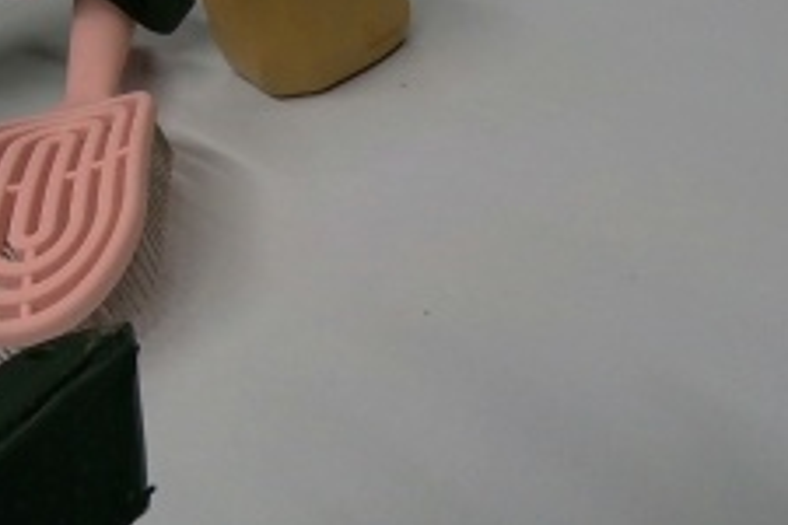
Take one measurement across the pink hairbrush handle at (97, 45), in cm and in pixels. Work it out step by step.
Real span ≈ 2.3 cm
Opposite edges: (70, 43), (129, 49)
Span in the image = √((129 − 70)² + (49 − 43)²) = 59 px
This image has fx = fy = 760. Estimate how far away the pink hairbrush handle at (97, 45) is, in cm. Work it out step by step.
Depth = focal length × real span / span in the image = 760 × 2.3 / 59 = 29.6 cm
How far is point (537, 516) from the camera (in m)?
0.173
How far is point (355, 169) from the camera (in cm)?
27.6
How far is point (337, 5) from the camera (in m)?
0.297
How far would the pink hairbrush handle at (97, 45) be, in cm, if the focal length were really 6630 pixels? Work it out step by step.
Depth = focal length × real span / span in the image = 6630 × 2.3 / 59 = 258.5 cm
